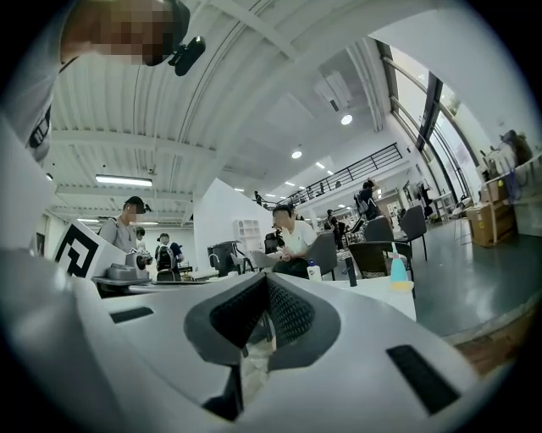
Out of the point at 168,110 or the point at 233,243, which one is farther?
the point at 233,243

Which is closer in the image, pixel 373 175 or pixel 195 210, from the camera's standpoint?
pixel 195 210

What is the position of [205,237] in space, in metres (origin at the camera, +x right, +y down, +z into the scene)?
(-1.763, 0.684, 3.215)

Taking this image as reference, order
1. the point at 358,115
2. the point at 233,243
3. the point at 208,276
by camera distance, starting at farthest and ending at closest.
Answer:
1. the point at 358,115
2. the point at 233,243
3. the point at 208,276

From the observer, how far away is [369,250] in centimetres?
77.0

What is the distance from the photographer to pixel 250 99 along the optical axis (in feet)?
4.19

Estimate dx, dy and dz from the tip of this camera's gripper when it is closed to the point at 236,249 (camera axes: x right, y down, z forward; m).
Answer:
(-0.806, 0.863, 2.855)

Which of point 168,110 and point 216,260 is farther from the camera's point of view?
point 216,260

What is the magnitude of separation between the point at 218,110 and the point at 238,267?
8.780 ft

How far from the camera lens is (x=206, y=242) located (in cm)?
317.6

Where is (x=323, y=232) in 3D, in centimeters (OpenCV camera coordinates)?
(52.1, 20.4, 117.9)

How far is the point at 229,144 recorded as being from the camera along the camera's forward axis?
176.0 centimetres

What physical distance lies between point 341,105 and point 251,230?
588.3cm

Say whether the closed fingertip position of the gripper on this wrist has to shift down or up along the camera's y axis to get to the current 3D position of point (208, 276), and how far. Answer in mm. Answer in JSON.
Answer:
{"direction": "down", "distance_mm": 1109}

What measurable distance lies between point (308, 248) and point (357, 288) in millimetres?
628

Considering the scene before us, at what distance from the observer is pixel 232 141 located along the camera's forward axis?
1.73m

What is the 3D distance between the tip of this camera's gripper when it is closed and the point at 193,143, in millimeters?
2415

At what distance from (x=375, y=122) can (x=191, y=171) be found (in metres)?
6.71

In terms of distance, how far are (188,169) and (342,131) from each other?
642.7 centimetres

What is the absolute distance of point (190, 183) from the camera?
291.7cm

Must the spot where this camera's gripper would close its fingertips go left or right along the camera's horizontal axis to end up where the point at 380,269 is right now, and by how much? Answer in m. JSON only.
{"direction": "right", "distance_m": 0.813}

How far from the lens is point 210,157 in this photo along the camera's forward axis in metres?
2.01

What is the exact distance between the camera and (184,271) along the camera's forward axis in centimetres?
320.5

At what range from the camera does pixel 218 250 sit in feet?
8.58

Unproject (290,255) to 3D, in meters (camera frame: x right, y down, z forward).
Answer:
(0.196, 0.436, 1.224)

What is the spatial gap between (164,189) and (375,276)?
4290 millimetres

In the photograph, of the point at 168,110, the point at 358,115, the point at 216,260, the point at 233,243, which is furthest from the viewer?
the point at 358,115
